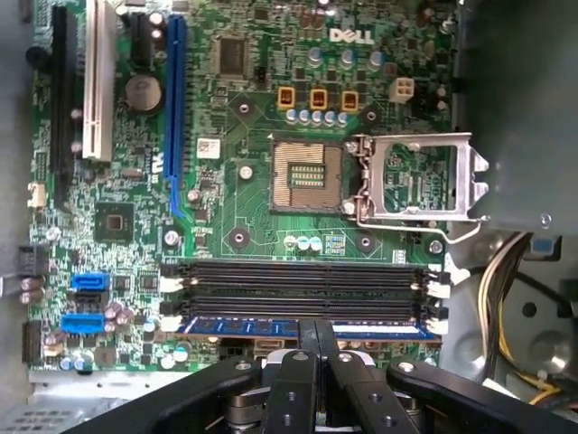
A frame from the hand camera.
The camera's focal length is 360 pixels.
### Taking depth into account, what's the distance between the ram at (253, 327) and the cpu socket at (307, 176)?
9.1 cm.

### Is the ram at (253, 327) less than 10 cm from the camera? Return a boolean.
False

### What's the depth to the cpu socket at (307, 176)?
21.1 cm.

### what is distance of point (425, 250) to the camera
21.7 cm.

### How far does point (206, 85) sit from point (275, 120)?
4.5 cm.

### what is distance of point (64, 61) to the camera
19.3 cm.

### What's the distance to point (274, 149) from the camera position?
20.9 cm.

